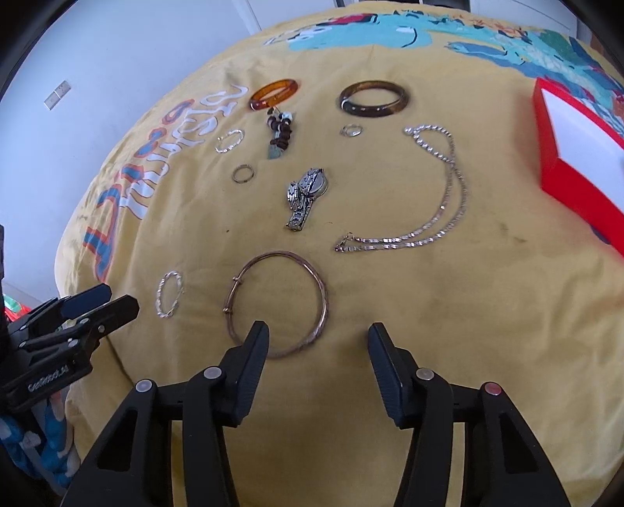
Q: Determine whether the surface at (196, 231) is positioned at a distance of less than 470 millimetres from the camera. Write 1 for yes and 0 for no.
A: 1
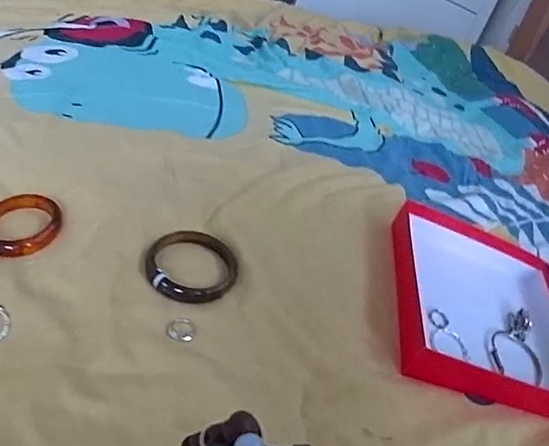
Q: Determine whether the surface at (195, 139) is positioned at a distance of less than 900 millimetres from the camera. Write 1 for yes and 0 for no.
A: 1
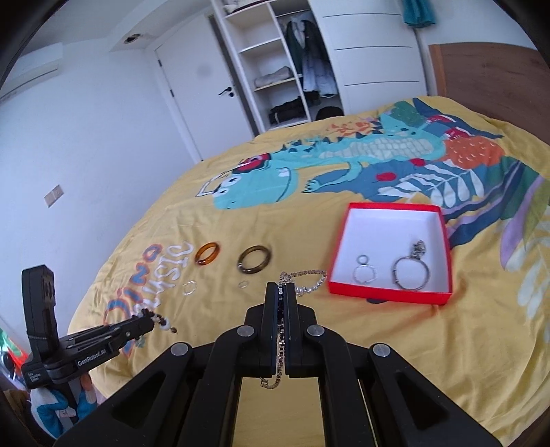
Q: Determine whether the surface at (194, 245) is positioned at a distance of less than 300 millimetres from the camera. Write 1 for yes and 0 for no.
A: 0
